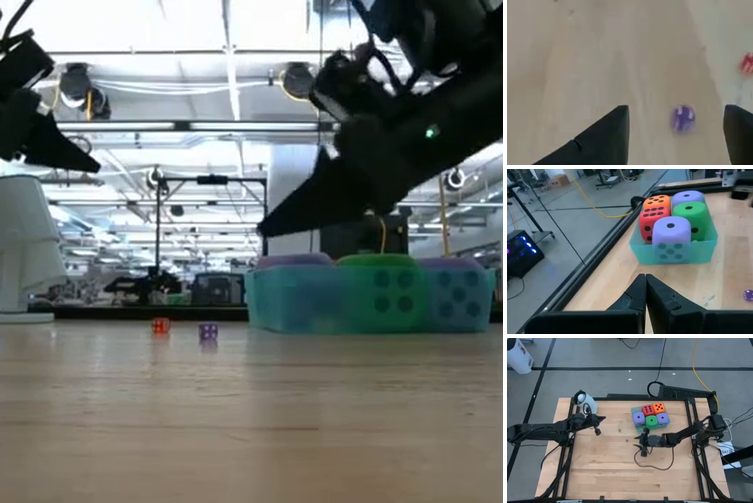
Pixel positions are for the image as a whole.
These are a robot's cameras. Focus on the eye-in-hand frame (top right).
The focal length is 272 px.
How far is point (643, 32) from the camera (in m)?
0.263
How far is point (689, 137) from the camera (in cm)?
20.0
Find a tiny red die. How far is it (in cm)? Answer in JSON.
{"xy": [750, 64], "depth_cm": 25.4}
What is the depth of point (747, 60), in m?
0.257
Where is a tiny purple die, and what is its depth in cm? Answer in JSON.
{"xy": [683, 117], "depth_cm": 20.7}
